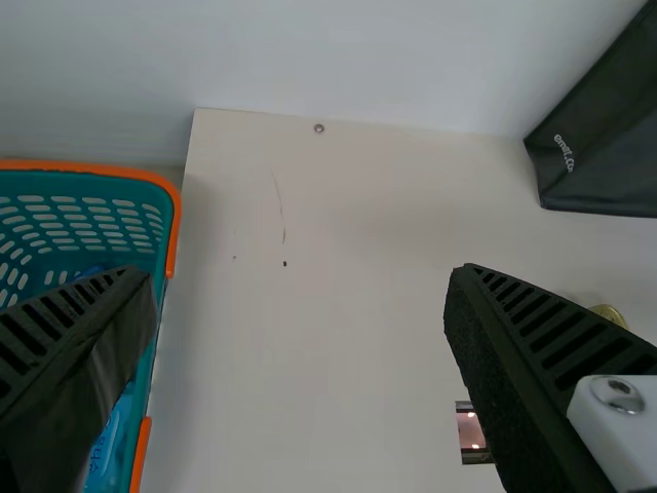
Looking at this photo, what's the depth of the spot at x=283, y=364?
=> 421 mm
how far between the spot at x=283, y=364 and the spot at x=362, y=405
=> 93 mm
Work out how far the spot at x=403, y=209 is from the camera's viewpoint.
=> 529 mm
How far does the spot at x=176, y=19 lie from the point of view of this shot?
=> 431 mm
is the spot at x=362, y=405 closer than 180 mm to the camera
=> no
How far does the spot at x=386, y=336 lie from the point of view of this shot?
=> 451 mm
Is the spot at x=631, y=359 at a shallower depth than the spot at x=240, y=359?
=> yes
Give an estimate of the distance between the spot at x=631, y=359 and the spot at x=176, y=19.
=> 496 mm
